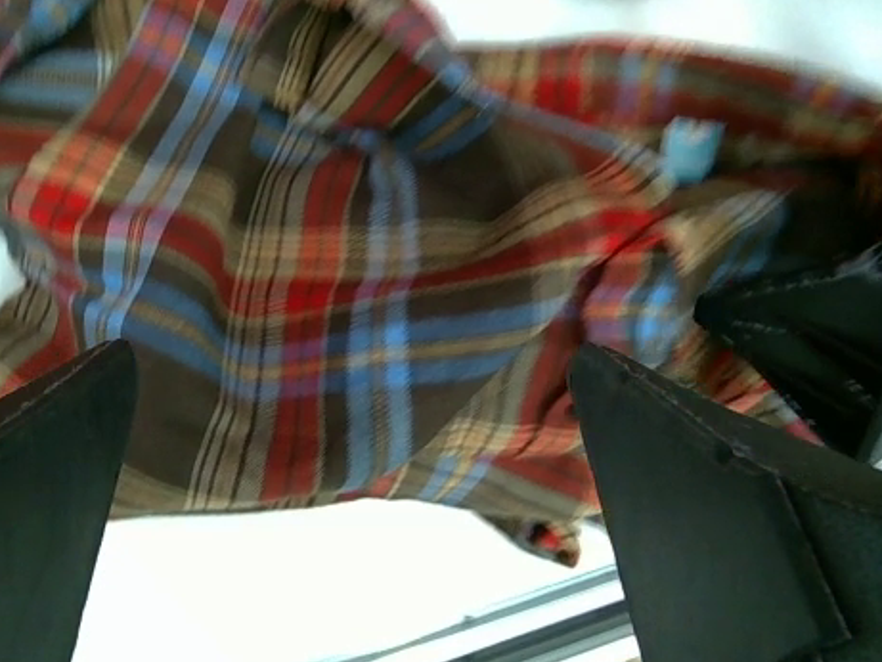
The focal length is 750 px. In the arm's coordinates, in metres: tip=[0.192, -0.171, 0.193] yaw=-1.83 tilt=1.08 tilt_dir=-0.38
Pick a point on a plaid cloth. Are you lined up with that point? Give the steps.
Plaid cloth: pixel (328, 226)
Spot straight below the gripper: (289, 390)
Error right in the image ≈ 0.016 m
Error up in the image ≈ 0.065 m
Image right, in the arm's axes = (cos(yaw), sin(yaw)) = (cos(-1.83), sin(-1.83)) = (-0.256, -0.967)
Image up, in the arm's axes = (-sin(yaw), cos(yaw)) = (0.967, -0.256)
Move = error right · image right + error up · image up = 0.016 · (-0.256, -0.967) + 0.065 · (0.967, -0.256) = (0.059, -0.032) m
Goal = tip + move = (0.192, -0.171) + (0.059, -0.032) = (0.251, -0.203) m
Distance to move = √(0.059² + (-0.032)²) = 0.067 m
Lined up (within 0.02 m)? 0.067 ≥ 0.02, so no
